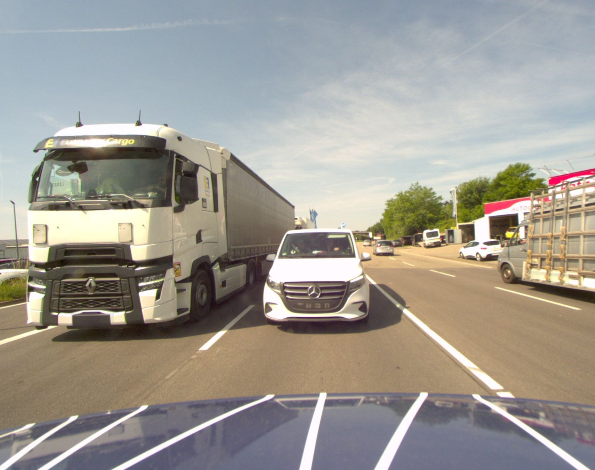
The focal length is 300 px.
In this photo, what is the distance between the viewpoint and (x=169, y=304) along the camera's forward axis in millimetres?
5048

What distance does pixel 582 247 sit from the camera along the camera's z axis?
6.35 meters

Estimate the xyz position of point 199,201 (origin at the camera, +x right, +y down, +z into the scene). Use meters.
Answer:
(-1.94, -0.65, 6.23)

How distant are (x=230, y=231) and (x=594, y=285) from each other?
28.6 feet

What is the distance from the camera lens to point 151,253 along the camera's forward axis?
4941mm

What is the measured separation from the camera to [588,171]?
16.7m

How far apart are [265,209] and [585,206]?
9.79 metres

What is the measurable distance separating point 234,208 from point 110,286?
3810mm

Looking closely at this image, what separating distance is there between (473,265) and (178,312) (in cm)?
1778

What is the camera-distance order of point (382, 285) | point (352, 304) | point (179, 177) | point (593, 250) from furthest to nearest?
point (382, 285), point (593, 250), point (179, 177), point (352, 304)

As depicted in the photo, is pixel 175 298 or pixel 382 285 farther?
pixel 382 285

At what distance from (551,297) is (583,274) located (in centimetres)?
147

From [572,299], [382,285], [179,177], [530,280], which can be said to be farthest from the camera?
[382,285]

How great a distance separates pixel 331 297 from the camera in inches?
188

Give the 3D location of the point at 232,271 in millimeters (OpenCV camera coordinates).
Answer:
(-1734, 1000, 8318)

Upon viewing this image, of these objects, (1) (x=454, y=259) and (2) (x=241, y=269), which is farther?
(1) (x=454, y=259)

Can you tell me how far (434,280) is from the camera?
1174cm

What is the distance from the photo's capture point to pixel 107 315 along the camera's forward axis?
4895mm

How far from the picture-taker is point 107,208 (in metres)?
4.98

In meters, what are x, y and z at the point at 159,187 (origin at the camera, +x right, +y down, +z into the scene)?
(-2.52, -0.86, 5.78)

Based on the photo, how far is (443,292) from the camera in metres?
8.96

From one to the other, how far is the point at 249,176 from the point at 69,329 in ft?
20.6

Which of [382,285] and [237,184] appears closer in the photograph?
[237,184]
